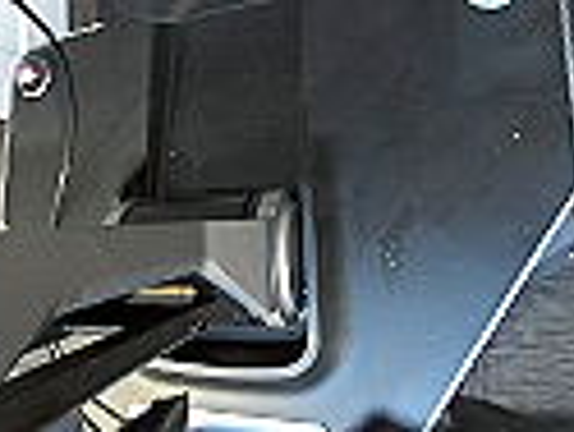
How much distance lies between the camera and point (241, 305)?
0.29 metres

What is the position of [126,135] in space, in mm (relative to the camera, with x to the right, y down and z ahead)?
(-195, -98, 473)

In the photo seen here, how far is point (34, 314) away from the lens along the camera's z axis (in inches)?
4.91

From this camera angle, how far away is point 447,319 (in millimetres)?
367

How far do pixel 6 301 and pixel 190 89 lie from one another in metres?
0.43

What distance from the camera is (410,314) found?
37.3 centimetres

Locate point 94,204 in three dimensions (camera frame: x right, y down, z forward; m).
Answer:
(-0.236, -0.014, 0.472)

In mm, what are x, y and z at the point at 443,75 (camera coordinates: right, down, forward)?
(145, -132, 392)

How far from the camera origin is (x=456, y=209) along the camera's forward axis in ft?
1.23

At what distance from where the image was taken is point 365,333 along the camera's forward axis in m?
0.38

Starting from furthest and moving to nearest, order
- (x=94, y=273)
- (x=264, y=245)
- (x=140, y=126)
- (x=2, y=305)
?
(x=140, y=126), (x=264, y=245), (x=94, y=273), (x=2, y=305)

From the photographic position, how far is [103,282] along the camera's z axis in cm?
15.7

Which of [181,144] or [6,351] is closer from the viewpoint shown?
[6,351]

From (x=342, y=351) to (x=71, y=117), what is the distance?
1.415 ft

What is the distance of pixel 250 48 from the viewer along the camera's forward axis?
489 millimetres

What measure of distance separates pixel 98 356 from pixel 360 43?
37.7 cm

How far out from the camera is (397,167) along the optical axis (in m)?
0.39

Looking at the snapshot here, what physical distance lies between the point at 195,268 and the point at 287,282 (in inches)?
4.14

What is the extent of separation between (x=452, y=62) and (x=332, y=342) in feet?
0.94

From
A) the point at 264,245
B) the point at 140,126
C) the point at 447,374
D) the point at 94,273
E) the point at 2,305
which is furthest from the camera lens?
the point at 140,126

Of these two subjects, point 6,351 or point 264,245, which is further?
point 264,245

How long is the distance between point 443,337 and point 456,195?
0.13 m

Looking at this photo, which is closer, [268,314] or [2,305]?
[2,305]
